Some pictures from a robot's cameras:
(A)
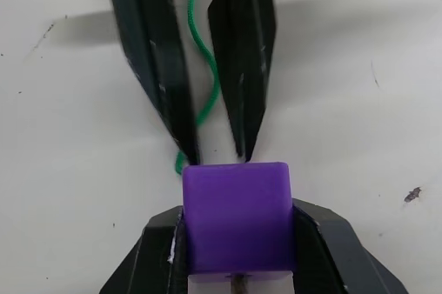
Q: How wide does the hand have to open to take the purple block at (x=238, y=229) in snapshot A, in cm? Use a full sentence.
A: The estimated width of the purple block at (x=238, y=229) in snapshot A is 2.7 cm.
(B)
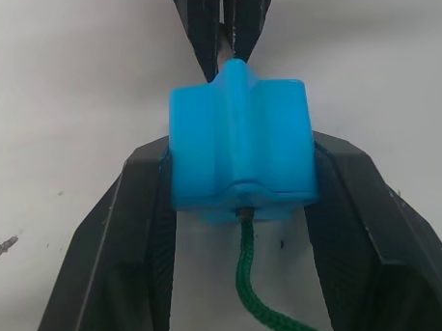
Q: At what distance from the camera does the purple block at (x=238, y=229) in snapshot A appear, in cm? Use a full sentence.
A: The purple block at (x=238, y=229) in snapshot A has a depth from the camera of 8.4 cm.
